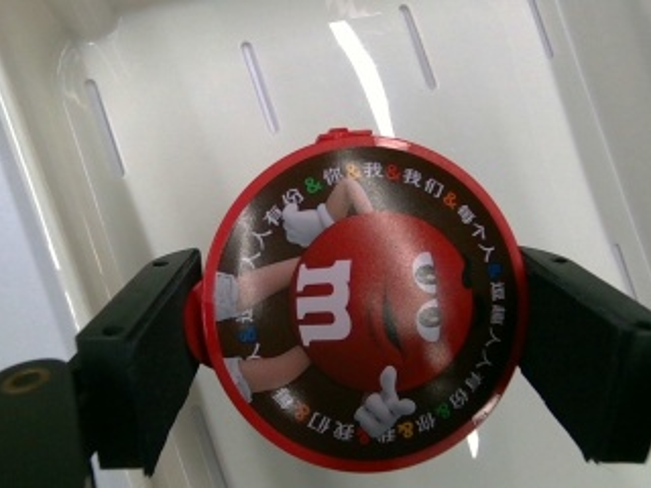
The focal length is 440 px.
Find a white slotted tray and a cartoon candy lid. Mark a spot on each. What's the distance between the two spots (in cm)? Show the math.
White slotted tray: at (159, 94), depth ≈ 15.5 cm
Cartoon candy lid: at (363, 299), depth ≈ 7.2 cm
Gap in the image plane ≈ 8.8 cm
Depth gap = 15.5 - 7.2 = 8.3 cm
Straight-line distance = √(gap in the image plane² + depth gap²) = √(8.8² + 8.3²) = 12.1 cm
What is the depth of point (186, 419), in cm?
14.9
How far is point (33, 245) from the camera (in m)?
0.15
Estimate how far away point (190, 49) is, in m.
0.16
